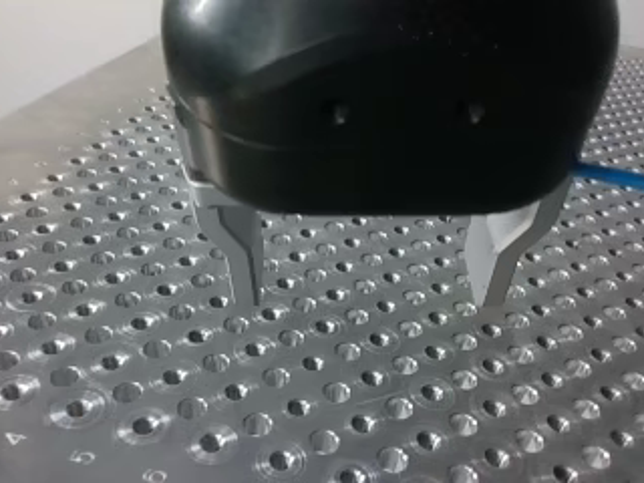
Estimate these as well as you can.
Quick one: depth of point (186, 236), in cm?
Roughly 25.6 centimetres from the viewpoint.
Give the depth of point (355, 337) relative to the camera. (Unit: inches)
Roughly 8.5 inches from the viewpoint.
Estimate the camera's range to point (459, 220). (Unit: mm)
Estimated at 298 millimetres.
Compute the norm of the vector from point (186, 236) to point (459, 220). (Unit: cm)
Around 13.1 centimetres, point to point.
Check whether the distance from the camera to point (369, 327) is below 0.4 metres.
yes
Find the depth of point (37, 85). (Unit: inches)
54.4 inches from the camera.
